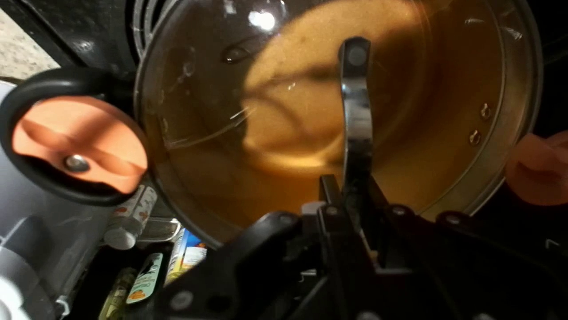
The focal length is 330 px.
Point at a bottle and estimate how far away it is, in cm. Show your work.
Position in the image: (129, 218)
Edge pixels: (114, 248), (145, 186)
Apparent span = √((145 − 114)² + (248 − 186)²) = 69 px
Physical span ≈ 9.5 cm
Distance from the camera = focal length × physical span ÷ apparent span = 330 × 9.5 ÷ 69 = 45.4 cm
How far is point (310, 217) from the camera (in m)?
0.13
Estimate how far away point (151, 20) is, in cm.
31.3
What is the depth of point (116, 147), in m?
0.17
